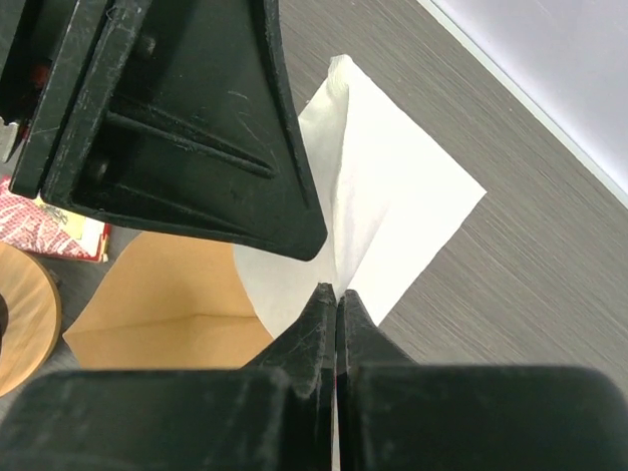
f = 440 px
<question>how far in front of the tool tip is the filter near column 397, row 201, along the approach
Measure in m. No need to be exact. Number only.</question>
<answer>0.03</answer>
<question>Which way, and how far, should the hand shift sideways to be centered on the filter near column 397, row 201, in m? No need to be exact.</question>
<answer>0.02 right</answer>
